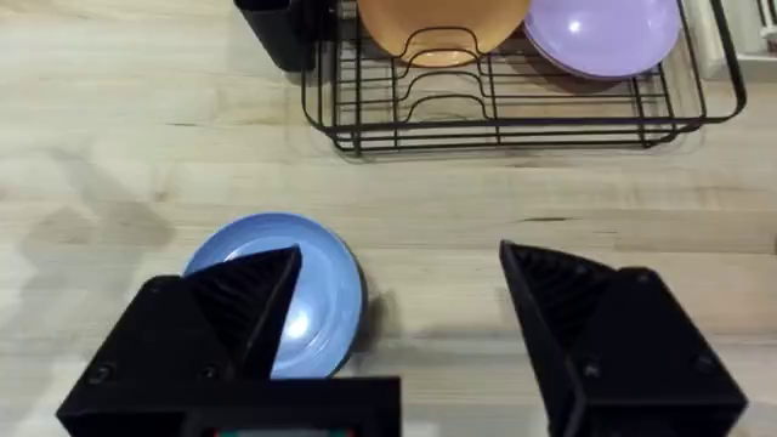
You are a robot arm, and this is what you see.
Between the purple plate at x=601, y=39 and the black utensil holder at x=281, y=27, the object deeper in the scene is the purple plate.
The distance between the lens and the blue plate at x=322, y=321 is 43 cm.
